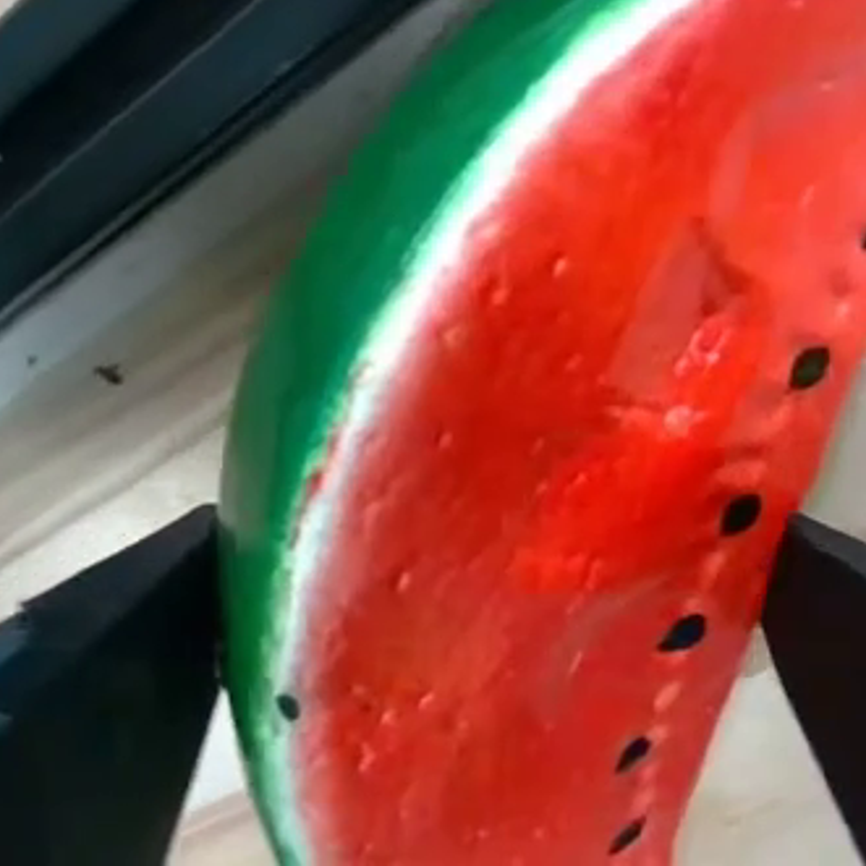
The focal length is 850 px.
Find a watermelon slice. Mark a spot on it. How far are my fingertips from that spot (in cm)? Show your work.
Where the fingertips would meet: pixel (515, 550), depth ≈ 11.0 cm
Watermelon slice: pixel (569, 330), depth ≈ 7.5 cm
Ahead = object depth - fingertip depth = 7.5 - 11.0 = -3.5 cm
Right of the fingertips ≈ 0.2 cm
Down from the fingertips ≈ -2.5 cm
Distance = √(ahead² + right² + down²) = √((-3.5)² + 0.2² + (-2.5)²) = 4.3 cm
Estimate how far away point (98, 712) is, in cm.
6.8
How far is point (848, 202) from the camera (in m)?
0.079
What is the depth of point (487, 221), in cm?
7.0
